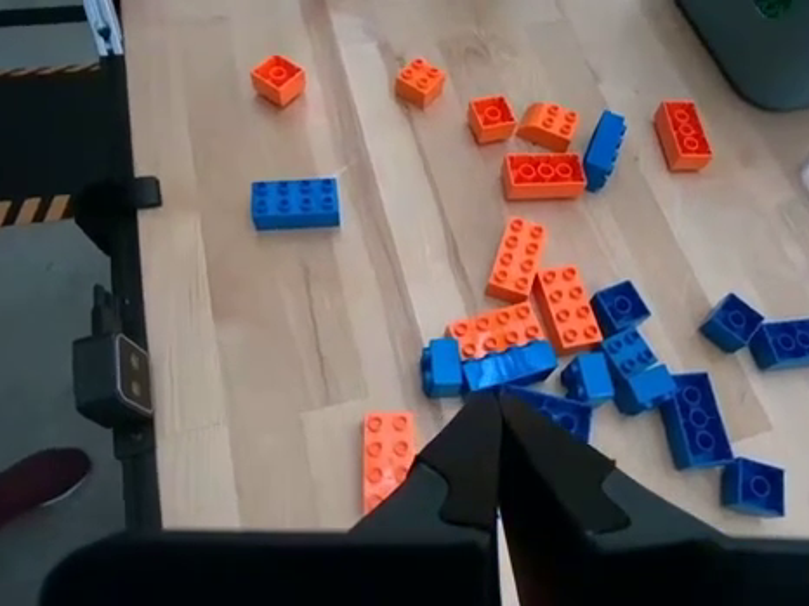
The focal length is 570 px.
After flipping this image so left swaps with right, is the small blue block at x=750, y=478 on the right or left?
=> left
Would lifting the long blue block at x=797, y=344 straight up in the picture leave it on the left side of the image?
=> no
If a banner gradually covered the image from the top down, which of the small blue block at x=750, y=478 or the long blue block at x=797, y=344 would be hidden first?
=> the long blue block
